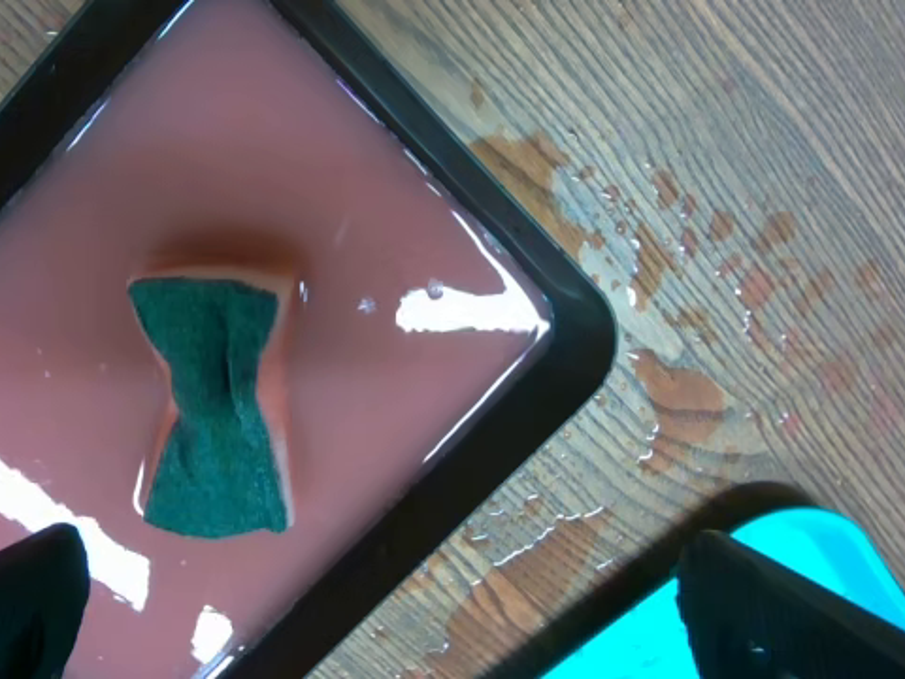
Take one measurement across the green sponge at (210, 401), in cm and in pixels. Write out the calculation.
True size ≈ 8.8 cm
Opposite edges: (202, 279), (219, 537)
Apparent size = √((219 - 202)² + (537 - 279)²) = 259 px
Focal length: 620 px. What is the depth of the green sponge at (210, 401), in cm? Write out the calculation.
Depth = focal length × true size / apparent size = 620 × 8.8 / 259 = 21.1 cm
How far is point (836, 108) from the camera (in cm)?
23.4
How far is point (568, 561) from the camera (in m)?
0.267
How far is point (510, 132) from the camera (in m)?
0.220
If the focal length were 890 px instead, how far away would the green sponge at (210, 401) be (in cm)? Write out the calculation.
Depth = focal length × true size / apparent size = 890 × 8.8 / 259 = 30.2 cm
